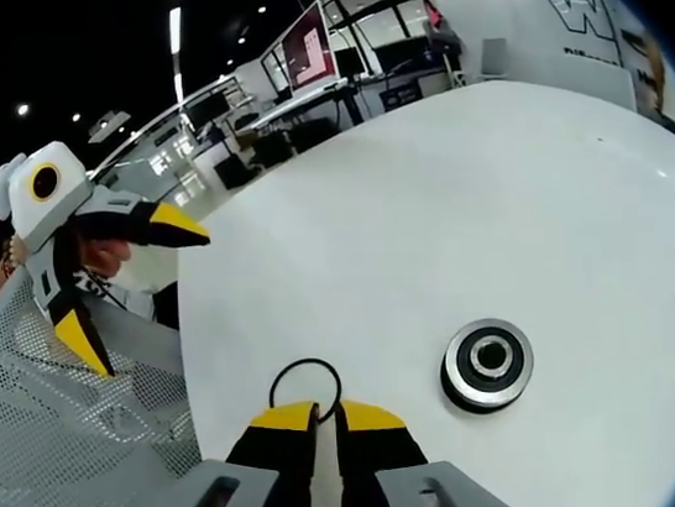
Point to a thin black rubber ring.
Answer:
(304, 382)

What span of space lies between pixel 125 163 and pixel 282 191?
5449 millimetres

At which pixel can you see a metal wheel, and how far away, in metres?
(490,362), 0.089 metres

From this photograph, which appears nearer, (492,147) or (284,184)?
(492,147)

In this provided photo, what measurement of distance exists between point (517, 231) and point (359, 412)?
16.5 cm

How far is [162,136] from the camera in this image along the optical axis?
3900 millimetres

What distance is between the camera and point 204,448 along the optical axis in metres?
0.114

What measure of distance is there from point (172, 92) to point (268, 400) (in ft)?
18.110

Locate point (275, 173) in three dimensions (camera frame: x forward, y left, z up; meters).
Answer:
(0.483, 0.120, 0.157)

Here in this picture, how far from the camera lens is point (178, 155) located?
13.523 feet

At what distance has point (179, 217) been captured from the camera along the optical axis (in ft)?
0.513

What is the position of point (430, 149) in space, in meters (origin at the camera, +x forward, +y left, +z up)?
(0.323, -0.128, 0.144)

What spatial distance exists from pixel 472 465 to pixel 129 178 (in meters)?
5.757

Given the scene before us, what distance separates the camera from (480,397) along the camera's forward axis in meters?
0.082

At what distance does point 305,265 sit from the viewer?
220 mm

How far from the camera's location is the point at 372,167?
33.3cm

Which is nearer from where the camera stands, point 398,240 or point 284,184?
point 398,240

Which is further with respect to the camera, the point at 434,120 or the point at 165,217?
the point at 434,120

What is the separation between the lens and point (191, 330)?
8.21 inches
